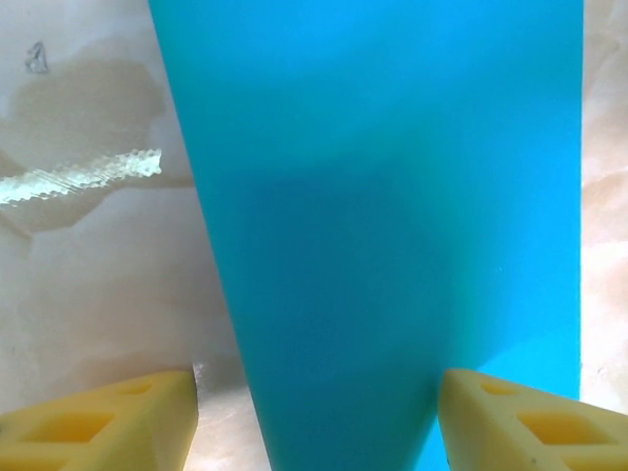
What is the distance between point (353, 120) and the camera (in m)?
0.09

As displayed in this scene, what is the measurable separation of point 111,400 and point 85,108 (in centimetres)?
5.3

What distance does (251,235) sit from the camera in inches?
3.44

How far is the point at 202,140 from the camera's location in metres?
0.08

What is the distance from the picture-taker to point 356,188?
9.0cm

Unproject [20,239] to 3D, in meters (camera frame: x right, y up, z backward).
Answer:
(-0.056, -0.001, -0.078)

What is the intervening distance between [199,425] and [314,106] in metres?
0.08

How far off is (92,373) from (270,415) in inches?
1.61

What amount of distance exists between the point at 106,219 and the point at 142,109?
0.88 inches

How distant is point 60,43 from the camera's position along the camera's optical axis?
0.07 meters

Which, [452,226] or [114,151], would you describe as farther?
[452,226]

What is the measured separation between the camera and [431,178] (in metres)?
0.09

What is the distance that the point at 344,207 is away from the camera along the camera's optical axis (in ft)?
0.30

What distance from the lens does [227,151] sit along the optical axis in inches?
3.22

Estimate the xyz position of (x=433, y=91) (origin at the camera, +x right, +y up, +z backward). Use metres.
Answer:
(0.025, 0.031, -0.088)

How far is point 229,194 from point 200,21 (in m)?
0.03

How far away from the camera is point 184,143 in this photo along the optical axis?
0.259 feet

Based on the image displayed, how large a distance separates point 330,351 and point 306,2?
2.94 inches

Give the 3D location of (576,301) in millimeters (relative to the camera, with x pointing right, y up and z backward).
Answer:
(70, -18, -110)

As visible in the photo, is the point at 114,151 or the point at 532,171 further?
the point at 532,171
